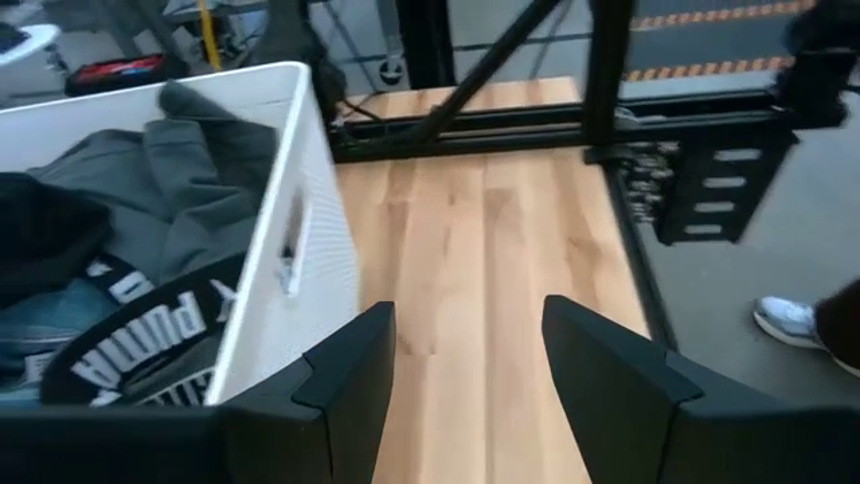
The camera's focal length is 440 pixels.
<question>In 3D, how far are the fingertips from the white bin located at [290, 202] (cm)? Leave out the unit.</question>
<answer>20.6</answer>
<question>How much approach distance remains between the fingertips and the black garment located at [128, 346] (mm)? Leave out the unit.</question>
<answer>151</answer>
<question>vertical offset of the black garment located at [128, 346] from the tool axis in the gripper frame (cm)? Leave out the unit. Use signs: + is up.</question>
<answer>-10.6</answer>
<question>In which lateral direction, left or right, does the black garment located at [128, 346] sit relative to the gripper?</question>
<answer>left</answer>
